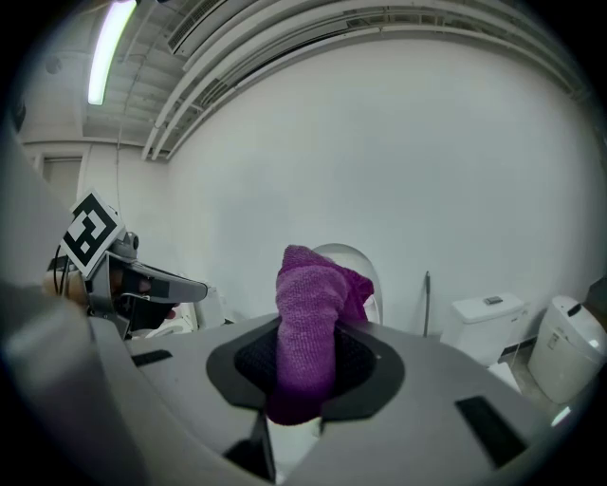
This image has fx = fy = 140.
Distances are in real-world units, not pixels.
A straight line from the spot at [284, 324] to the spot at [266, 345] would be 1.7 cm long.
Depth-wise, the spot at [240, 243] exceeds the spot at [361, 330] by 109.8 cm.
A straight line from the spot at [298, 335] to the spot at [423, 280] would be 89.3 cm long.
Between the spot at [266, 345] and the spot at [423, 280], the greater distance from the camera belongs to the spot at [423, 280].
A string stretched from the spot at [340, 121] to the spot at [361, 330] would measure 101.8 cm.
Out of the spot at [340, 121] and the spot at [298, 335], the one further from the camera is the spot at [340, 121].
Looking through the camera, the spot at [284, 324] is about 7.9 cm away.
